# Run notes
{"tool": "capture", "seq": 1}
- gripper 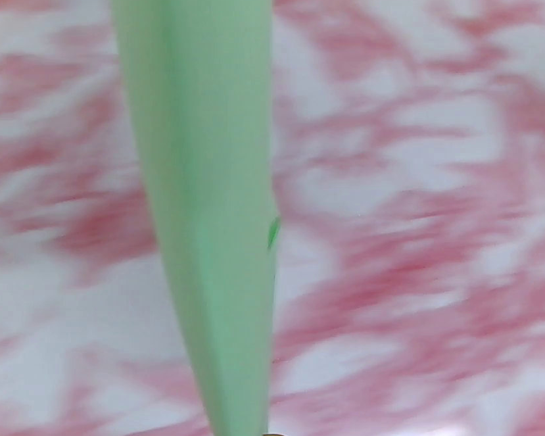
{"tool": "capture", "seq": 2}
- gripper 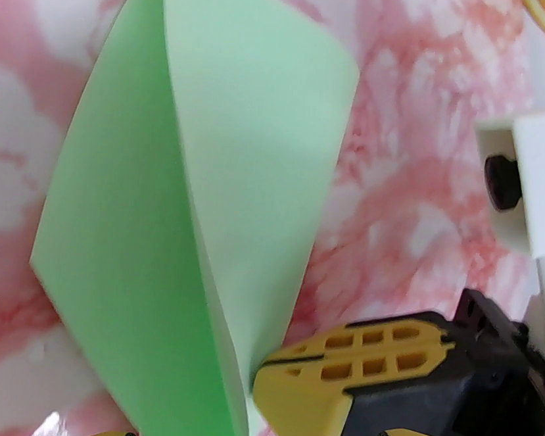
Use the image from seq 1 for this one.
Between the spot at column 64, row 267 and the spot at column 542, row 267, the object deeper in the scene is the spot at column 542, row 267.
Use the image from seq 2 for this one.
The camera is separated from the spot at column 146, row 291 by 111mm.
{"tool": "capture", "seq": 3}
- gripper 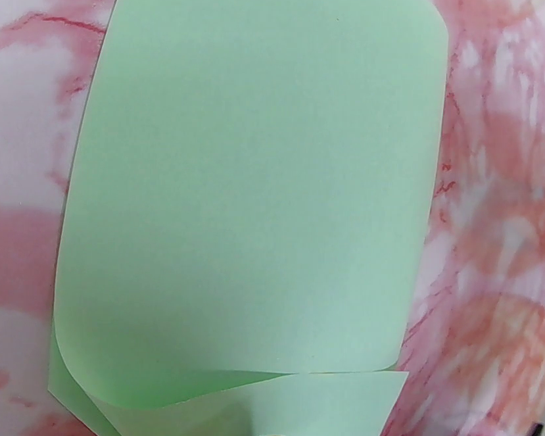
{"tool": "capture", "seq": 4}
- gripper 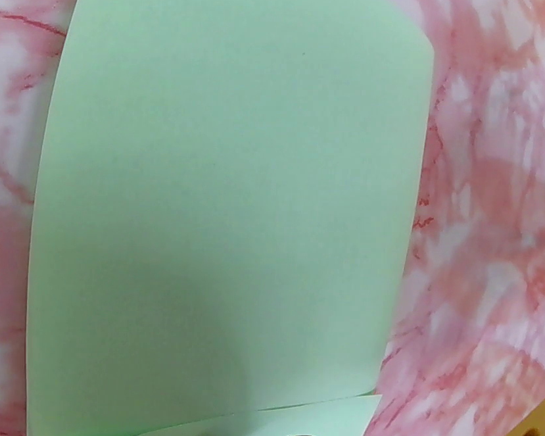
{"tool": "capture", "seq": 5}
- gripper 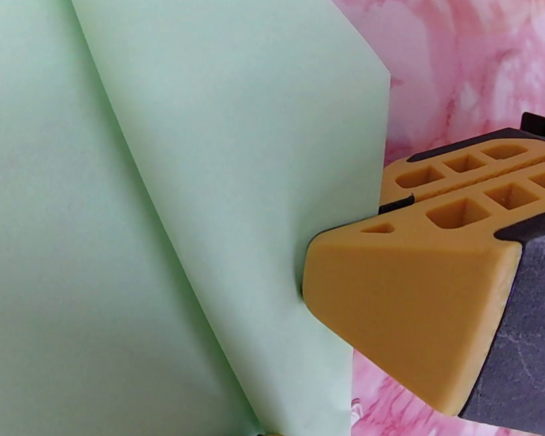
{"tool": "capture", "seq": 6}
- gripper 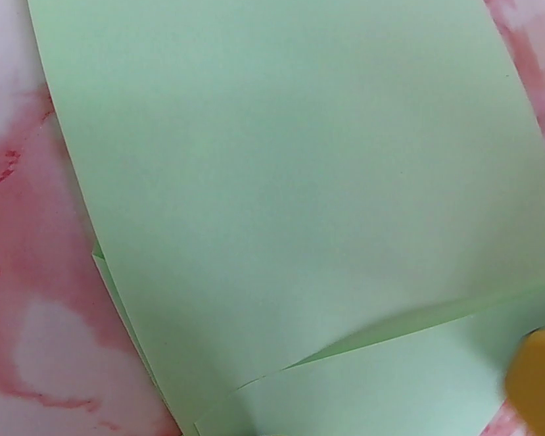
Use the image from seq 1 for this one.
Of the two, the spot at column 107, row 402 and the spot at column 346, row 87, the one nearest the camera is the spot at column 107, row 402.
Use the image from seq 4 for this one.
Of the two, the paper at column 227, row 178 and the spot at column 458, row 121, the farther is the spot at column 458, row 121.
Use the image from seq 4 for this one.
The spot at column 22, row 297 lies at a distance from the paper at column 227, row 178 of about 44mm.
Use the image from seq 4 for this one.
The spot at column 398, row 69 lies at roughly 121mm from the camera.
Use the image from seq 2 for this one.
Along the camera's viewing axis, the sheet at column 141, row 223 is 110mm out.
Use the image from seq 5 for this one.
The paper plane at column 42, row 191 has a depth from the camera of 62mm.
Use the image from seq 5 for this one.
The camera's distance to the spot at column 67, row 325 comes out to 66mm.
